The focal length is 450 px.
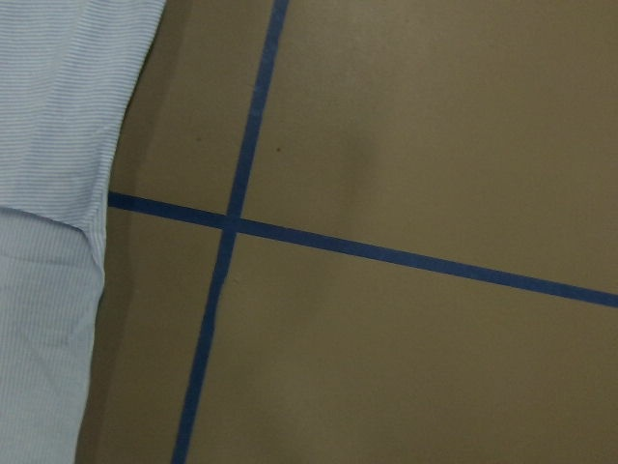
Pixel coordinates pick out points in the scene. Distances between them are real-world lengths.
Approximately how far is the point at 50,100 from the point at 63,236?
88 millimetres

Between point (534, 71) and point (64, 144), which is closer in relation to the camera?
point (64, 144)

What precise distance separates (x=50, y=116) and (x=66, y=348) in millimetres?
151

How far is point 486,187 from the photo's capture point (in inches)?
12.91

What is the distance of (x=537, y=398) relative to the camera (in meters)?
0.335

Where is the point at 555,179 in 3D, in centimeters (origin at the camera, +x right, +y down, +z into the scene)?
(18.4, -3.8, 33.4)

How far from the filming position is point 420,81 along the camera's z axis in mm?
321

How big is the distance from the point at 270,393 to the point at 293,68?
22.7 cm

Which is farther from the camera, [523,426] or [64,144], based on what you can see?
[523,426]

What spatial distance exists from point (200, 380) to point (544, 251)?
26.6 centimetres

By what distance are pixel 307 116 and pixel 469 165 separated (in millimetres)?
124

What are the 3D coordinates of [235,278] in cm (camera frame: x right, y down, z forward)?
(-5.2, 3.3, 30.7)

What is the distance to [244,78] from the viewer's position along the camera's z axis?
0.306 metres

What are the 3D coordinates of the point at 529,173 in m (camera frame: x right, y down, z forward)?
(0.163, -0.042, 0.332)

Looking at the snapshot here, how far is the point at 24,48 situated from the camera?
11.37 inches

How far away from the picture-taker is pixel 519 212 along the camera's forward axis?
0.331 m

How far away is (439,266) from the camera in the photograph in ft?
1.065

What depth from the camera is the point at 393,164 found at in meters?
0.319

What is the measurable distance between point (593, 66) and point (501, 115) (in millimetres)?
84

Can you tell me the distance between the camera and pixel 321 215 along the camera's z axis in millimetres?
313
